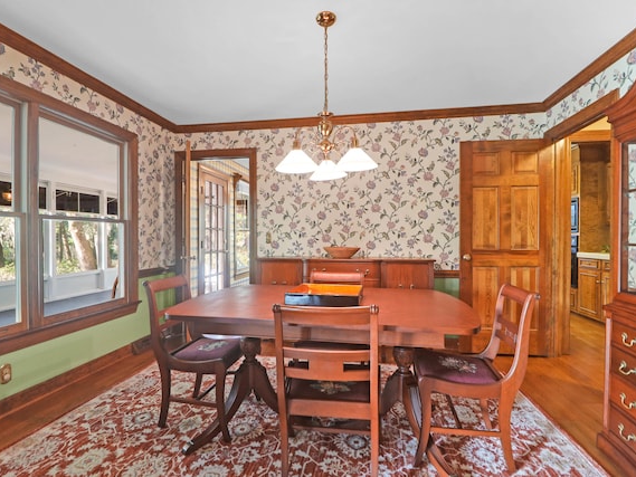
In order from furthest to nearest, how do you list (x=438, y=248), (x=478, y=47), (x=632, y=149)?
(x=438, y=248), (x=478, y=47), (x=632, y=149)

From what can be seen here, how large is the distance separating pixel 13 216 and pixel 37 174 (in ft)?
1.11

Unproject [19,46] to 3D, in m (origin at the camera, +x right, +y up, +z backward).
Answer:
(-2.01, 1.29, -2.14)

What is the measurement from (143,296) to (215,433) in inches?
81.6

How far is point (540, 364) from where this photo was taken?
3.01 metres

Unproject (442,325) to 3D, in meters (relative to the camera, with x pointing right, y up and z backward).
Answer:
(0.55, -0.39, -1.46)

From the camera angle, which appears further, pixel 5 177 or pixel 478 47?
pixel 5 177

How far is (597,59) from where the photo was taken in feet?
7.99

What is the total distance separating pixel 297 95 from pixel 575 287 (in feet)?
15.9

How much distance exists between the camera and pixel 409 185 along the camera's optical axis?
11.6 ft

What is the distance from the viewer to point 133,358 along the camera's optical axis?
3.12m

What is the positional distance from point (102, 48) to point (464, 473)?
3.41 metres

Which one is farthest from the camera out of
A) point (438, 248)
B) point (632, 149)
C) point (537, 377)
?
point (438, 248)

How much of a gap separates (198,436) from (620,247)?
98.3 inches

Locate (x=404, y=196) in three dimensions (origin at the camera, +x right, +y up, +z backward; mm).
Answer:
(930, 461, -3535)

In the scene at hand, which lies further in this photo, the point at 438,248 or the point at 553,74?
the point at 438,248

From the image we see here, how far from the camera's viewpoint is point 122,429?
1920 millimetres

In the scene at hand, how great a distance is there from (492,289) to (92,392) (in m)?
3.58

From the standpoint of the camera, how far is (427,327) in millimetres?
1441

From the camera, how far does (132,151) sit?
320cm

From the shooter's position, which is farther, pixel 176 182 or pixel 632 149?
pixel 176 182

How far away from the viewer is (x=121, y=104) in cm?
307

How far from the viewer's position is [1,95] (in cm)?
211
